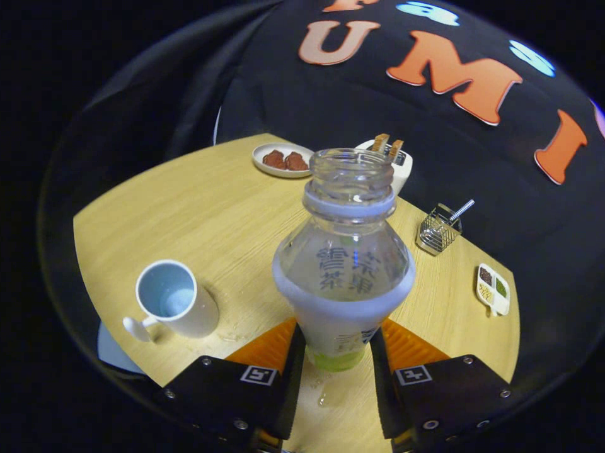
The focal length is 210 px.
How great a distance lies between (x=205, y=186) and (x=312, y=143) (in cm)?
46.1

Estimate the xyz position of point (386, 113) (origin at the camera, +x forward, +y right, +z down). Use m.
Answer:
(0.507, 0.237, -0.406)

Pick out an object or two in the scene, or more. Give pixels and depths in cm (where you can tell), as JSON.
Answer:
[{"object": "white cup", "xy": [173, 302], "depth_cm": 25.0}, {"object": "wire basket", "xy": [438, 231]}, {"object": "pale blue disc", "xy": [110, 352]}, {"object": "small divided dish", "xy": [493, 289], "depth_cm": 32.8}, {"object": "wooden desk", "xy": [227, 207], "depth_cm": 44.6}, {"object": "bottle", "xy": [343, 264], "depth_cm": 7.2}]

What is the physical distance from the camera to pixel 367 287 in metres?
0.07

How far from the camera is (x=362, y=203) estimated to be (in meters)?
0.07

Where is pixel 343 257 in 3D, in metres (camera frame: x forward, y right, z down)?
(0.072, 0.015, 0.013)

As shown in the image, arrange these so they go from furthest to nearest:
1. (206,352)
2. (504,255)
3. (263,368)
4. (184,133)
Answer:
1. (184,133)
2. (504,255)
3. (206,352)
4. (263,368)

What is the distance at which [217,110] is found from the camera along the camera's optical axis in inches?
35.44

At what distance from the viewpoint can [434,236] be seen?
41.8 cm

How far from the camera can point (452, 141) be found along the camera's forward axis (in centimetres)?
42.4

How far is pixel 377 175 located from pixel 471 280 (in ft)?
1.74

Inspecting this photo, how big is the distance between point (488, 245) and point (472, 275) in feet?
0.70

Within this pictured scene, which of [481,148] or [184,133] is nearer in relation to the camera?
[481,148]

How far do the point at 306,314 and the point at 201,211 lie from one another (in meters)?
0.43

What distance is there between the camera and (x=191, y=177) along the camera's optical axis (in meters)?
0.53

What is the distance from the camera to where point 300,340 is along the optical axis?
11.0cm

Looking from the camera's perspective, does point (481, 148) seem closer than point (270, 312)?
No

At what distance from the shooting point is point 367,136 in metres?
0.59
